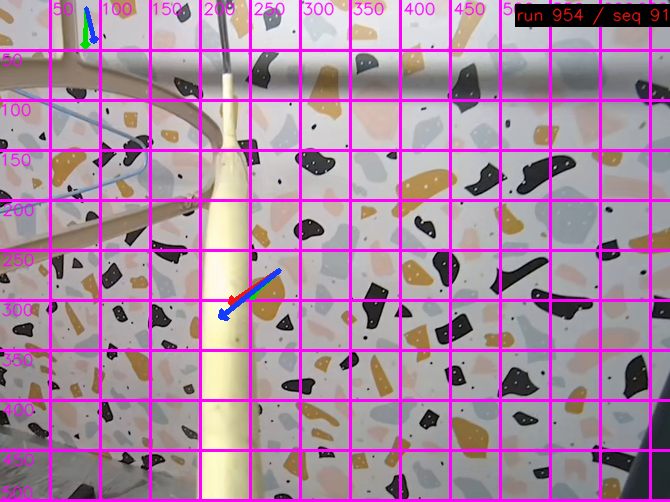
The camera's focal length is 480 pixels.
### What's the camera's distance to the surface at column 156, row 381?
28.7 inches

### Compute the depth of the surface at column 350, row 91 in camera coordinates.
22.7 inches

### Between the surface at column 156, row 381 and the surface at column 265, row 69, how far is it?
18.6 inches

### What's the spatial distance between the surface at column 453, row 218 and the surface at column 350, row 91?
6.9 inches

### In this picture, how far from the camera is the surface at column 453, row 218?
23.0 inches

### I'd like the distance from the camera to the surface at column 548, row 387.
24.0 inches

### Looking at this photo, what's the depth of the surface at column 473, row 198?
22.7 inches

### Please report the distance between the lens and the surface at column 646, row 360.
23.0 inches

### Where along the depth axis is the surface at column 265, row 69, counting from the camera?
23.0 inches

